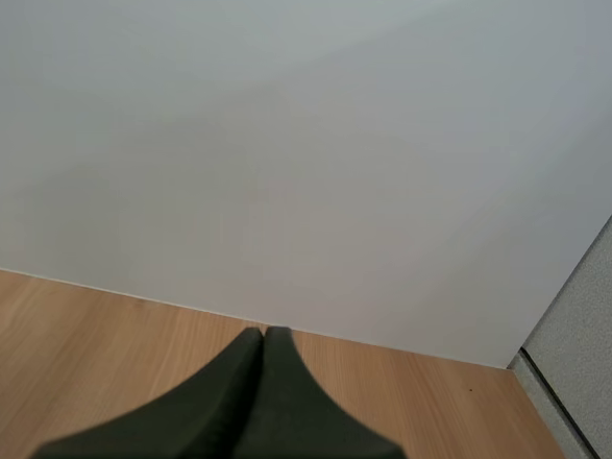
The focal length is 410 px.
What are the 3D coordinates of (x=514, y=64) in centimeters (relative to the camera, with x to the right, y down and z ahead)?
(21.0, -16.7, 40.2)

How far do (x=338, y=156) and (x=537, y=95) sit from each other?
21.8cm

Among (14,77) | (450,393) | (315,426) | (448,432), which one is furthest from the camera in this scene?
(450,393)

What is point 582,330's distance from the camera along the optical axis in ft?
1.651

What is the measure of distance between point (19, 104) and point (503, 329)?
648 mm

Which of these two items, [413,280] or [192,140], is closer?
[192,140]

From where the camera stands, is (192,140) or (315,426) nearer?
(315,426)

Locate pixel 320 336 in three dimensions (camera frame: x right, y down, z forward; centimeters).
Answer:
(2.0, 14.7, 55.4)

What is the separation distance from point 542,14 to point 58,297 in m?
0.607

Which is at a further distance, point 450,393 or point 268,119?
point 450,393

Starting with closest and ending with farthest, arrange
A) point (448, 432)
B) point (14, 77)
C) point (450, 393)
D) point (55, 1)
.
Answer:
point (55, 1), point (14, 77), point (448, 432), point (450, 393)

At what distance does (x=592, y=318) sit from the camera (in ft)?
1.617

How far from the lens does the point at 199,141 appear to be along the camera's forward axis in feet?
1.407

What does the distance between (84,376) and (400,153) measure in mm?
401

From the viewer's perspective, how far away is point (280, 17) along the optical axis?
14.75 inches

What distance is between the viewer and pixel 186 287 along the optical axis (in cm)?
51.7

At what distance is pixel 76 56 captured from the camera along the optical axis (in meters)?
0.387

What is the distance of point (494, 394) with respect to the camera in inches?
21.45

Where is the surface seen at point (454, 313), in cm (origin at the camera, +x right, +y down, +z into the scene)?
(20.3, 11.5, 54.9)

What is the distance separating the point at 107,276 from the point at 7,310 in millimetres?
106

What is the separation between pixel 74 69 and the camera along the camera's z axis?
39.2cm

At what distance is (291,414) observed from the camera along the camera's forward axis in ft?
0.217

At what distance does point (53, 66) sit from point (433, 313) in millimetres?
523
